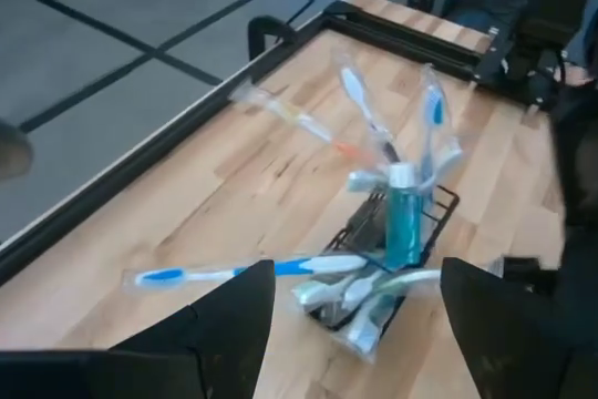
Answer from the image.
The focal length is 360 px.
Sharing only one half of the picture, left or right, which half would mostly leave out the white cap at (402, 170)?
Left
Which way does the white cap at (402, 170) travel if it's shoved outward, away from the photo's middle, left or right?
Right
